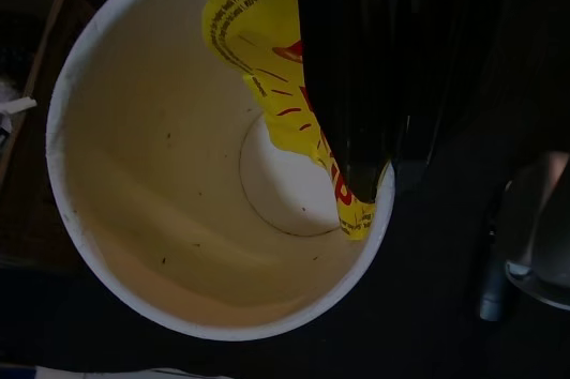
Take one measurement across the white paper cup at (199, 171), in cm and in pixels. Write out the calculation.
Actual size ≈ 8.1 cm
Edge pixels: (80, 36), (323, 312)
Size in the image = √((323 - 80)² + (312 - 36)²) = 368 px
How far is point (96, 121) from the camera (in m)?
0.105
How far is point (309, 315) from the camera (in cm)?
10.4
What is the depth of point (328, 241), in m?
0.163
